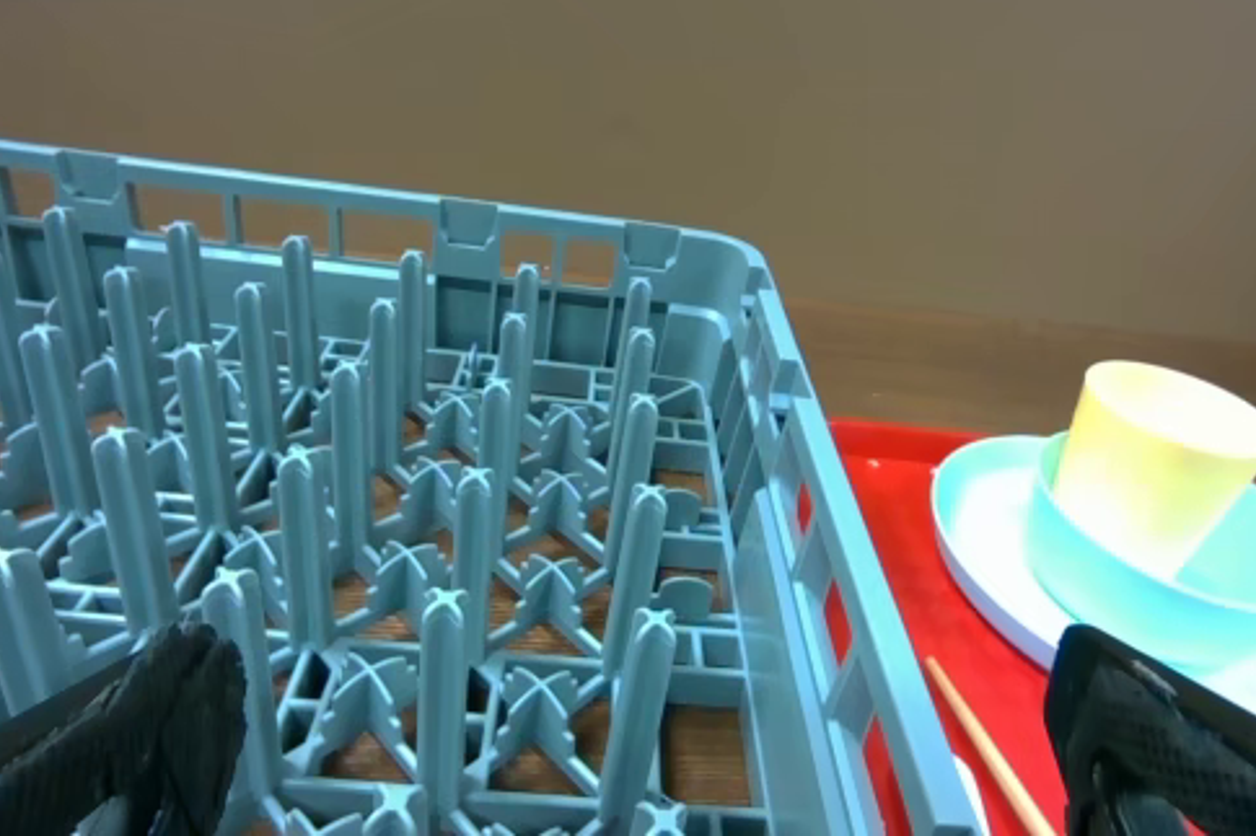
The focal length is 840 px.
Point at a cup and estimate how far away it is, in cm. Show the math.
Location: (1171, 446)
Edges: (1095, 539), (1202, 380)
Size in the image = √((1202 - 1095)² + (539 - 380)²) = 192 px
Physical size ≈ 8.3 cm
Distance from the camera = focal length × physical size / size in the image = 840 × 8.3 / 192 = 36.3 cm
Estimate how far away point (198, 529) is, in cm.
32.3
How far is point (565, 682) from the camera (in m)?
0.281
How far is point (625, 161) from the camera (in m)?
0.587
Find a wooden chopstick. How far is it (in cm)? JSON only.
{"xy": [1003, 772], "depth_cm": 29.0}
